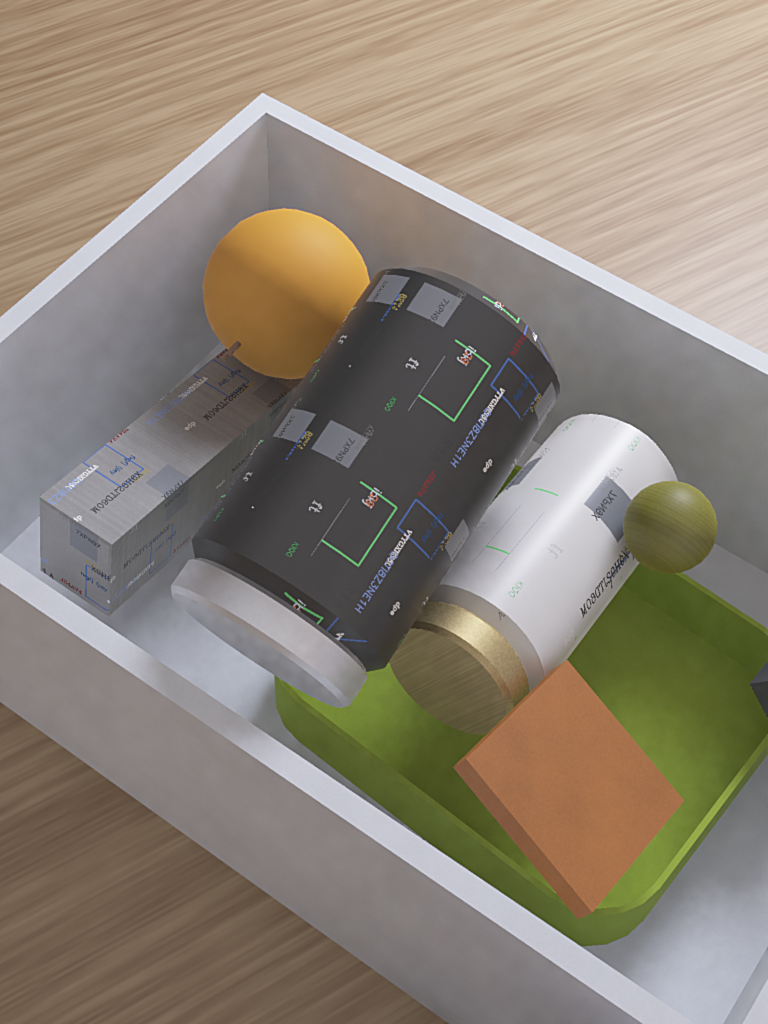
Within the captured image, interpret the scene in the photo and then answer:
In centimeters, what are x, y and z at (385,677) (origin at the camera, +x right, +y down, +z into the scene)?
(0.1, 7.0, 65.3)

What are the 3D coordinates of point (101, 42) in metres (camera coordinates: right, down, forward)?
(-0.164, -0.272, 0.890)

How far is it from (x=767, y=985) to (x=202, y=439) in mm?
303

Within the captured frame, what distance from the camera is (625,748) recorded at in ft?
1.832

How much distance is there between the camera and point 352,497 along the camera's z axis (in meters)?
0.514

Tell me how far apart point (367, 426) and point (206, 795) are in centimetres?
15.2

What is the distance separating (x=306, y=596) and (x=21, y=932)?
0.195 m

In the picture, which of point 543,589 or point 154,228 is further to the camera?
point 154,228

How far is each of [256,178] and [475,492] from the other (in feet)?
0.794

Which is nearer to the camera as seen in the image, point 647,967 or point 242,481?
point 242,481

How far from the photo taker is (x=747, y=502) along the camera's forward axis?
669mm

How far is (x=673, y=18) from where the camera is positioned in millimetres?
923

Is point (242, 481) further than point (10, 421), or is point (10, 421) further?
point (10, 421)

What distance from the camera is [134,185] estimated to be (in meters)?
0.825

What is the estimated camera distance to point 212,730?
0.512 meters

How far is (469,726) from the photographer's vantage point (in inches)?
22.80

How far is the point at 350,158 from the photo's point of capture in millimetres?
671
